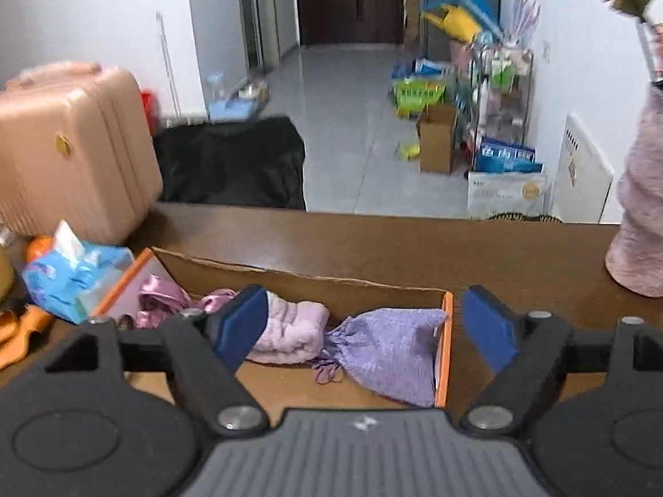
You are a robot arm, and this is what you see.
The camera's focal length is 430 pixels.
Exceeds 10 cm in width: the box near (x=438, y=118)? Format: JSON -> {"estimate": true}
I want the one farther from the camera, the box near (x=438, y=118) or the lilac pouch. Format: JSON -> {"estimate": "box"}
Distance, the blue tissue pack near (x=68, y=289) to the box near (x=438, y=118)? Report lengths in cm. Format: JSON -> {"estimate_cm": 191.4}
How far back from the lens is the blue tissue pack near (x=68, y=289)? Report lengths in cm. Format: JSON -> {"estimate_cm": 39.7}
